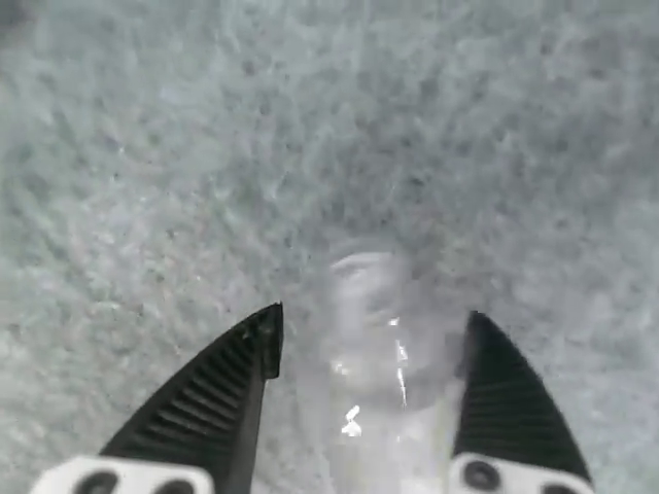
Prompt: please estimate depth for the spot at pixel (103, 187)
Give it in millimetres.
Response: 130 millimetres.

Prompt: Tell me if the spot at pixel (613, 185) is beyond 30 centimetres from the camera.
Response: No.

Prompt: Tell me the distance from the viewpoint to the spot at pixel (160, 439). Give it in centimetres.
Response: I'd say 8.4 centimetres.

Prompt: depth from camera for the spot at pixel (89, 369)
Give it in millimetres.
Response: About 161 millimetres from the camera.

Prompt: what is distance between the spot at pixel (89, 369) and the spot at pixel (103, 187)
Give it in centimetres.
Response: It comes to 7.0 centimetres.

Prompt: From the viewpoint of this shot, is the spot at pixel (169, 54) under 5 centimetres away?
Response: No.

